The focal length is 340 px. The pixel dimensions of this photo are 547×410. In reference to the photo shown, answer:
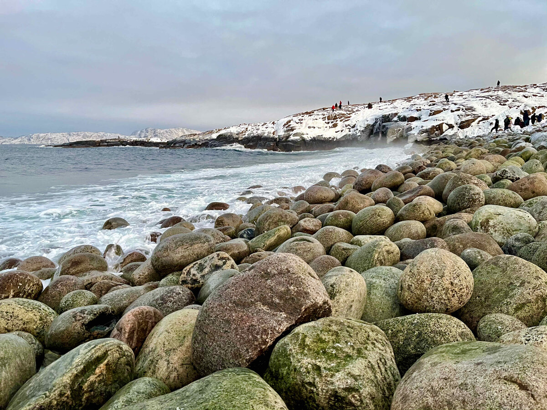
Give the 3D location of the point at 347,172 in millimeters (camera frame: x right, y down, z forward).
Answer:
(3429, -1509, 15891)

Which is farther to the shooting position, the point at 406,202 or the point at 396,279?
the point at 406,202

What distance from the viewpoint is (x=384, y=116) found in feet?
165

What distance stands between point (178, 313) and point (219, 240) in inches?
159

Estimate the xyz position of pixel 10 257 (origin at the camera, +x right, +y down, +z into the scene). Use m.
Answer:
(-5.85, 1.16, 7.64)

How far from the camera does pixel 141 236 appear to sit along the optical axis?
8773mm

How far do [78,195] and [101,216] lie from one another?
455 cm

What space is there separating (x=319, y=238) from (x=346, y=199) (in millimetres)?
2280

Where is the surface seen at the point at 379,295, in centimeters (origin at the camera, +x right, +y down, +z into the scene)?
(107, 91, 345)

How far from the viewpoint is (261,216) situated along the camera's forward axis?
827 centimetres

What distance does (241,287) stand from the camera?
2832 millimetres

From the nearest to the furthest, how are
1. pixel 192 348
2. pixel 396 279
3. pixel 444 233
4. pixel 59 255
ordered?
1. pixel 192 348
2. pixel 396 279
3. pixel 444 233
4. pixel 59 255

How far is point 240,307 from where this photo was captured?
2.70 m

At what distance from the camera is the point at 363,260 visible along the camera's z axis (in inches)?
179

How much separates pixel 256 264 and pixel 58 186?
17.8 meters

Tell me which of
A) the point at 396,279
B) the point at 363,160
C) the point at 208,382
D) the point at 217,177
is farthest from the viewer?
the point at 363,160

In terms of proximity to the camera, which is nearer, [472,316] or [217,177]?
[472,316]

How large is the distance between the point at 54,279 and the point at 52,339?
2106 mm

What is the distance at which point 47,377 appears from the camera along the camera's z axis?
243 cm

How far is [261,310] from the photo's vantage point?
269cm

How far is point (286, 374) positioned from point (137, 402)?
3.15 ft

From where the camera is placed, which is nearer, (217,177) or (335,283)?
(335,283)

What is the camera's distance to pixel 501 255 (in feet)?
11.5
